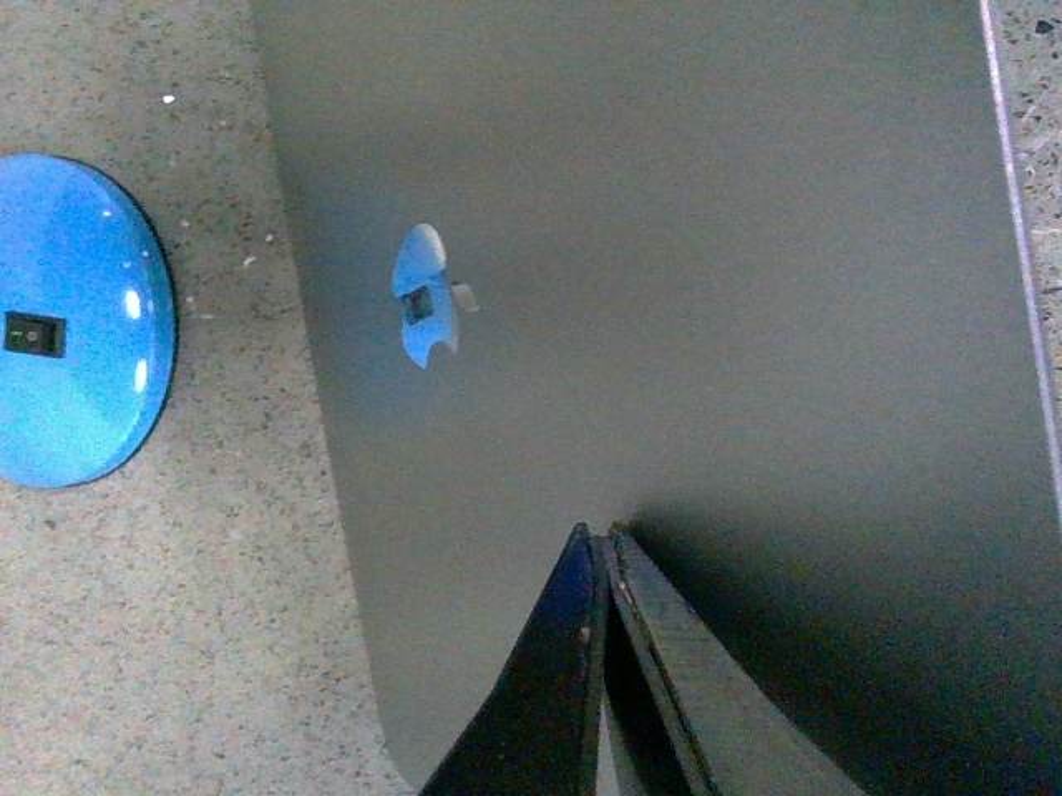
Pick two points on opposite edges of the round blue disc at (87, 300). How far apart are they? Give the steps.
Actual size ≈ 12.6 cm
Endpoints: (87, 166), (87, 481)
Size in pixels = 481 - 166 = 315 px
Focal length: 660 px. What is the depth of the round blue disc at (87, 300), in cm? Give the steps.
Depth = focal length × actual size / size in pixels = 660 × 12.6 / 315 = 26.4 cm
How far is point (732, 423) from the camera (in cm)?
8.4
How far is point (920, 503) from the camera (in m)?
0.067
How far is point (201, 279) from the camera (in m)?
0.256
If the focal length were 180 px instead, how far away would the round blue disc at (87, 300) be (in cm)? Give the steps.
Depth = focal length × actual size / size in pixels = 180 × 12.6 / 315 = 7.2 cm
